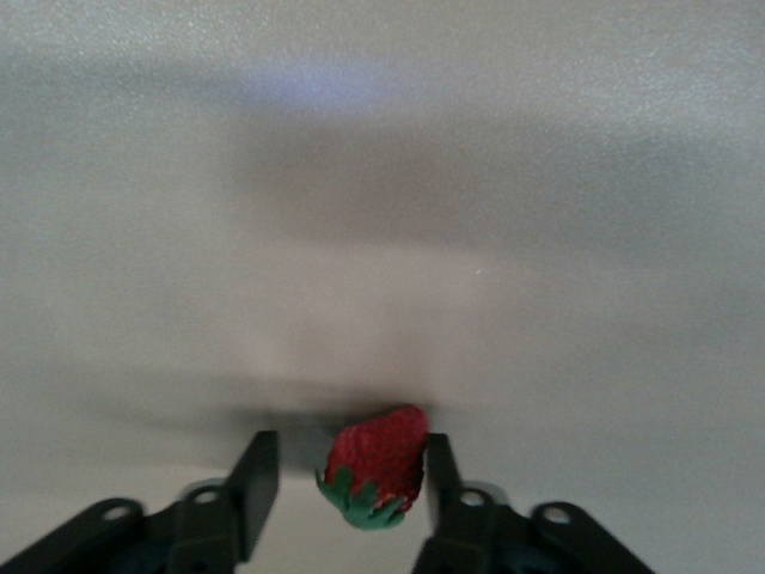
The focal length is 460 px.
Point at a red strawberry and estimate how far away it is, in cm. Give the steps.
Position in the image: (373, 475)
Opposite edges: (347, 520), (410, 406)
Size in pixels = sqrt((410 - 347)^2 + (520 - 406)^2) = 130 px
Real size ≈ 4.0 cm
Depth = focal length * real size / size in pixels = 460 * 4.0 / 130 = 14.2 cm
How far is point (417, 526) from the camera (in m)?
0.177
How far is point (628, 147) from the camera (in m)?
0.127
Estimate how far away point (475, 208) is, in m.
0.134
